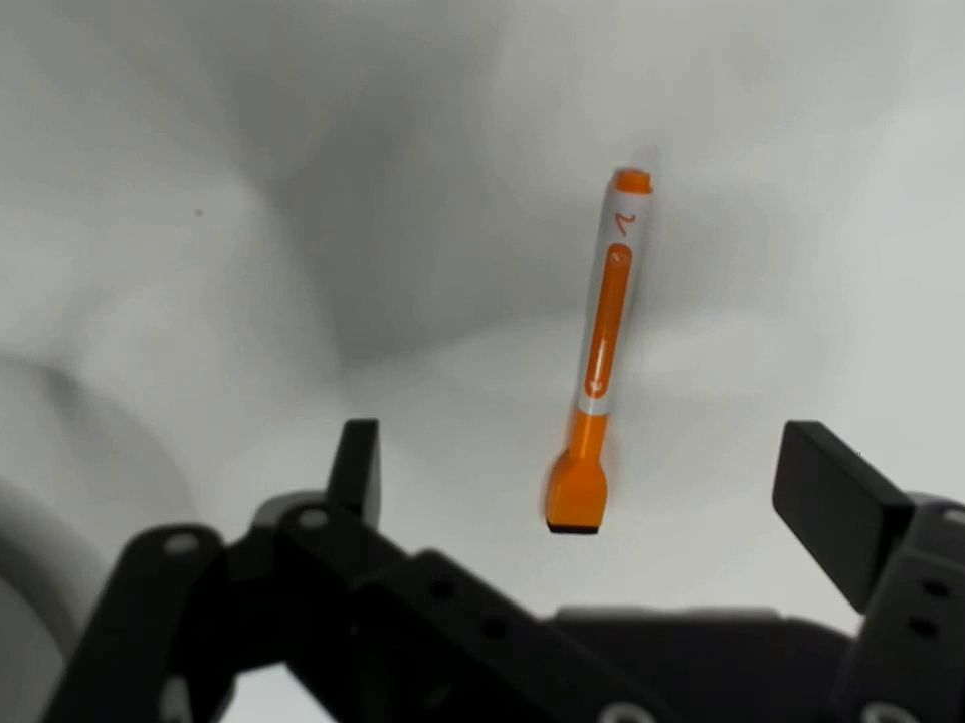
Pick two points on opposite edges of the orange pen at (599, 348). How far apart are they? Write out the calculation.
Actual size ~ 12.3 cm
Edge pixels: (571, 532), (627, 168)
Size in pixels = sqrt((627 - 571)**2 + (532 - 168)**2) = 368 px
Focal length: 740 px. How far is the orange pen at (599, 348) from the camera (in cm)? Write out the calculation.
Depth = focal length * actual size / size in pixels = 740 * 12.3 / 368 = 24.7 cm
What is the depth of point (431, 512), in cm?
25.9
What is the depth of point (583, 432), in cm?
24.0
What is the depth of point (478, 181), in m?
0.209
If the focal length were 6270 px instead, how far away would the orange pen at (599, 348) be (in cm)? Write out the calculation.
Depth = focal length * actual size / size in pixels = 6270 * 12.3 / 368 = 209.6 cm
